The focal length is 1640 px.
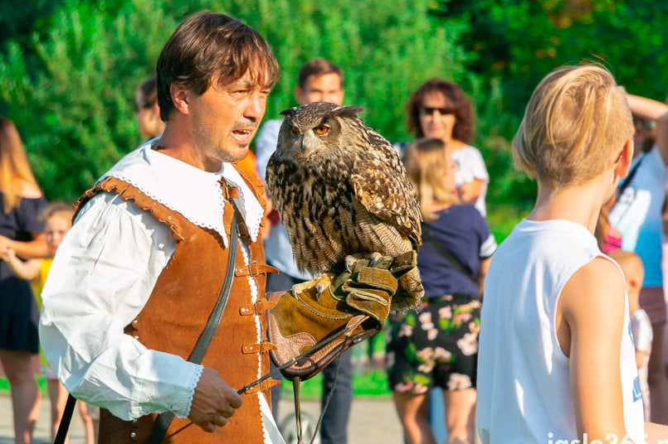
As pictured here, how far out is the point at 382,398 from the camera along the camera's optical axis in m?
14.8

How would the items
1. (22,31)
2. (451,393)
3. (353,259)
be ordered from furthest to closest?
(22,31) → (451,393) → (353,259)

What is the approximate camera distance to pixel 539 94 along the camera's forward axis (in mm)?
3982

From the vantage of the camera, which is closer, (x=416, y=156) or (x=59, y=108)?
(x=416, y=156)

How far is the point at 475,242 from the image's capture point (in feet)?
27.8

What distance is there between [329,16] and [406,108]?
15.2 meters

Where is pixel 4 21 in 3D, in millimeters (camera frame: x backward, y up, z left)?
(-34518, 4227, 6920)

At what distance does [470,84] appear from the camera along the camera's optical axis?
109ft

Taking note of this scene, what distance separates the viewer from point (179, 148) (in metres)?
4.25

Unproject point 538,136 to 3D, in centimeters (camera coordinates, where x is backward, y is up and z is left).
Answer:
(-394, 21, -49)

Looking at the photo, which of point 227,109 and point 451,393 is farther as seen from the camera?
point 451,393

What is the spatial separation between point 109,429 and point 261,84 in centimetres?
95

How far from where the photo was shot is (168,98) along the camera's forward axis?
4.22 meters

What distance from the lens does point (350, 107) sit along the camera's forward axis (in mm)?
6418

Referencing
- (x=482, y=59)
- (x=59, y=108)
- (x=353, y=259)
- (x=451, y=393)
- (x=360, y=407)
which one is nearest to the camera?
(x=353, y=259)

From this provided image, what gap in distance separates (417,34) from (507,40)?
1372 cm

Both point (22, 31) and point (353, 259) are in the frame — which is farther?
point (22, 31)

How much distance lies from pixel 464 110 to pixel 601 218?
127cm

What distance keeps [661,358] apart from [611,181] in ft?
19.5

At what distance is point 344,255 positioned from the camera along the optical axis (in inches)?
258

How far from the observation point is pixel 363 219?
247 inches

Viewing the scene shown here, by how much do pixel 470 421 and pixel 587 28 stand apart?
98.0 ft

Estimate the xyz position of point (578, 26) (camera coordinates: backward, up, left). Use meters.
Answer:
(-37.48, 4.47, -5.58)
